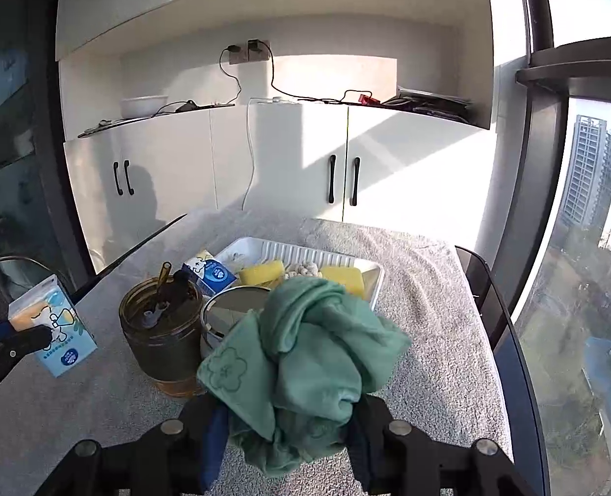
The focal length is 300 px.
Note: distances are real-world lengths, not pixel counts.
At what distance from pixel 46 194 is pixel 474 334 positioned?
153.9 centimetres

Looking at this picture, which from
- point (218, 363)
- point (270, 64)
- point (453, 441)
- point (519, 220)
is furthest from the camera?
point (270, 64)

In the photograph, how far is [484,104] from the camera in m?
0.64

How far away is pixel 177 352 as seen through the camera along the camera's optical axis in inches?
9.57

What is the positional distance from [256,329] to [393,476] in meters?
0.06

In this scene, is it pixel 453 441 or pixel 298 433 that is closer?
pixel 298 433

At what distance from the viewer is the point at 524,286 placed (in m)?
0.67

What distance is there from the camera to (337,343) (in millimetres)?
86

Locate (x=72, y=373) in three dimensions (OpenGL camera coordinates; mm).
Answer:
(-308, -154, -283)

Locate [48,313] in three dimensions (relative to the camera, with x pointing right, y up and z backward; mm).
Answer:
(-192, -40, -160)

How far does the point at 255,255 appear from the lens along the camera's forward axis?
562mm

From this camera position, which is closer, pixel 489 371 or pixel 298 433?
pixel 298 433

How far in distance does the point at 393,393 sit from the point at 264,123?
706 mm

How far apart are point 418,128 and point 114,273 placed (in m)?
0.76

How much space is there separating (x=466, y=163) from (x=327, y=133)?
36.1cm

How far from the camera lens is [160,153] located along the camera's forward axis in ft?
2.83

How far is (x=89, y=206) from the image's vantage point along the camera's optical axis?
1039mm

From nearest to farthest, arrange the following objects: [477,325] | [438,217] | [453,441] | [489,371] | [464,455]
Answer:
1. [464,455]
2. [453,441]
3. [489,371]
4. [477,325]
5. [438,217]

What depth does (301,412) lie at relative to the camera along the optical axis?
0.08 meters

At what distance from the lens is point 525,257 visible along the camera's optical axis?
64.7 cm

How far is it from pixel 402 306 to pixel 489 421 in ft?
0.73

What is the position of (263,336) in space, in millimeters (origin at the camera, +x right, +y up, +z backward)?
(-13, -28, -92)

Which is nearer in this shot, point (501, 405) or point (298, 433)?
point (298, 433)
